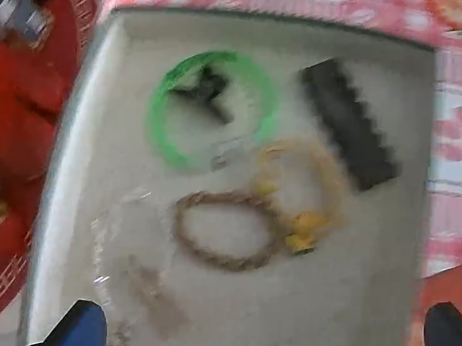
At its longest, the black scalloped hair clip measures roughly 0.081 m.
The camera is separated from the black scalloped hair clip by 0.217 m.
